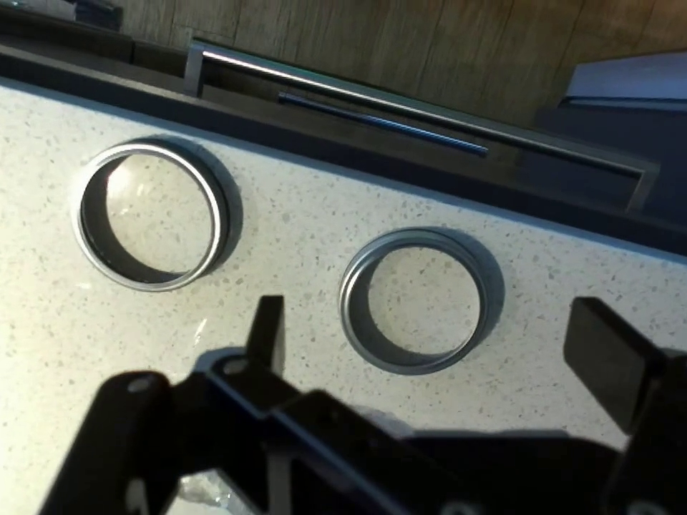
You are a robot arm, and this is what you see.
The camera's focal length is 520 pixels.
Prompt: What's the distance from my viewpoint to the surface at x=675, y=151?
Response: 63.2cm.

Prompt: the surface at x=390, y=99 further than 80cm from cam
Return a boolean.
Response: False

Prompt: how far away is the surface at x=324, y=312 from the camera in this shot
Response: 32.3cm.

